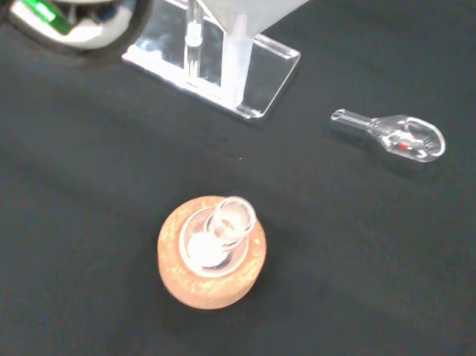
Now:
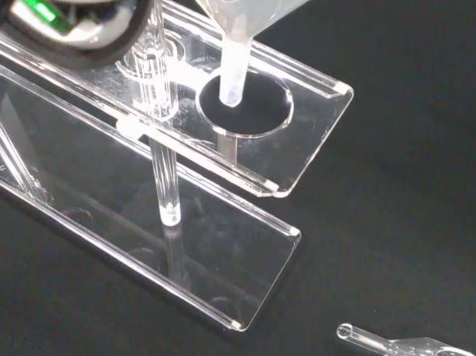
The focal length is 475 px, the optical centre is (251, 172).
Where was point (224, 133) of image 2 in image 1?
out of view
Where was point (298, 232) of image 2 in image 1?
[297, 54]
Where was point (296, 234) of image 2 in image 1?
[296, 55]
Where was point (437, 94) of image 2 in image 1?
out of view
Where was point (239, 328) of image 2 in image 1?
[257, 117]
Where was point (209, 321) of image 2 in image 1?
[232, 113]
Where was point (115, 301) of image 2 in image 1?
[156, 101]
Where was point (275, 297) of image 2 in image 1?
[281, 98]
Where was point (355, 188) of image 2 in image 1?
[337, 26]
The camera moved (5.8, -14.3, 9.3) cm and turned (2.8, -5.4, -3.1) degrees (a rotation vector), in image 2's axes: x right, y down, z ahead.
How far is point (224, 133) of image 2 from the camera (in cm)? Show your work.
Same point in image 1: out of view, so can't triangulate
Estimated depth ≈ 22.0 cm
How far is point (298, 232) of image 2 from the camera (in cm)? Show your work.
Same point in image 1: (297, 54)
Lens distortion: small
With the camera's turn undone = (297, 54) rotated by (-2.8, 5.4, 3.1) degrees = (348, 81)
Shift in y = 81 - 232 = -151 px
Pixels from centre = 81 - 172 = -91 px
Depth = (focal length * move down - pixels from centre * move ahead) / shift = (475 * (-14.3) - (-91) * 9.3) / (-151) = (-6792.5 - (-846.3)) / (-151) = -5946.2 / (-151) = 39.4 cm
